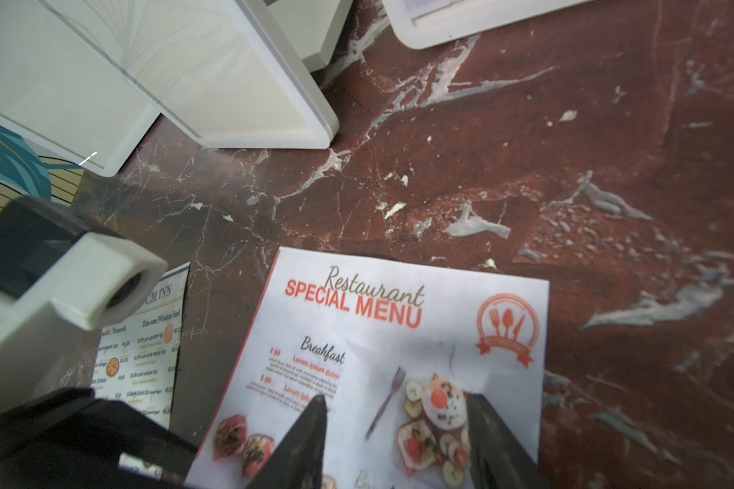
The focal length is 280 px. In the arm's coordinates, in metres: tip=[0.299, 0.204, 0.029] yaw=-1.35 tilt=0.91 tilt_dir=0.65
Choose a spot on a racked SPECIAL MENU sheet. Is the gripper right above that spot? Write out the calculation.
Racked SPECIAL MENU sheet: pixel (365, 331)
Where the gripper would land: (419, 402)
Offset right in the picture ≈ -0.026 m
Offset up in the picture ≈ 0.025 m
Picture right, in the arm's axes = (cos(yaw), sin(yaw)) = (cos(-1.35), sin(-1.35)) = (0.219, -0.976)
Picture up, in the arm's axes = (-sin(yaw), cos(yaw)) = (0.976, 0.219)
Move = offset right · picture right + offset up · picture up = -0.026 · (0.219, -0.976) + 0.025 · (0.976, 0.219) = (0.019, 0.031) m
New position = tip + move = (0.299, 0.204) + (0.019, 0.031) = (0.318, 0.235) m
Distance to move = √(0.019² + 0.031²) = 0.036 m
Lined up (within 0.02 m)? 0.036 ≥ 0.02, so no
